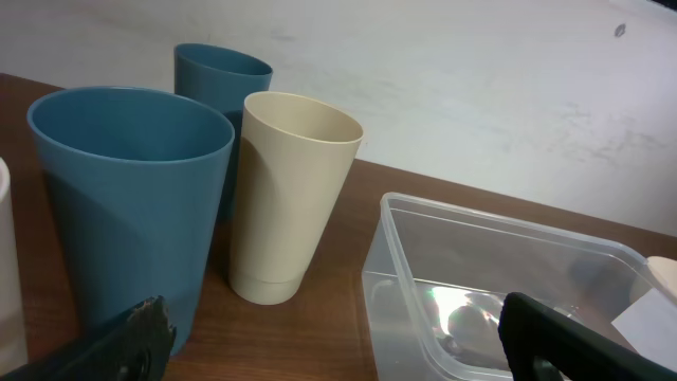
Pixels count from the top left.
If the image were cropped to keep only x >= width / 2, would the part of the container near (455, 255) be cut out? no
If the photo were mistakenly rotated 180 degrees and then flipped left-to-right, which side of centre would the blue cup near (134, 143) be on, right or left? left
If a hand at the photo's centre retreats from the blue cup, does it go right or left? right
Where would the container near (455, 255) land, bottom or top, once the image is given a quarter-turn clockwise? bottom
